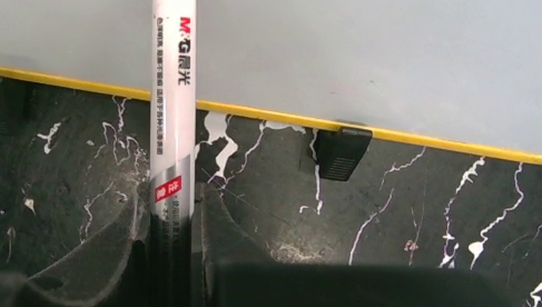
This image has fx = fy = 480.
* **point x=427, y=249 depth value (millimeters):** 250
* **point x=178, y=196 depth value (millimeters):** 107
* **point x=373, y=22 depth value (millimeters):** 155
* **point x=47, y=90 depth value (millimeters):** 215
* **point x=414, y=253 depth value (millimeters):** 249
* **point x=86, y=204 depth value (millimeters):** 225
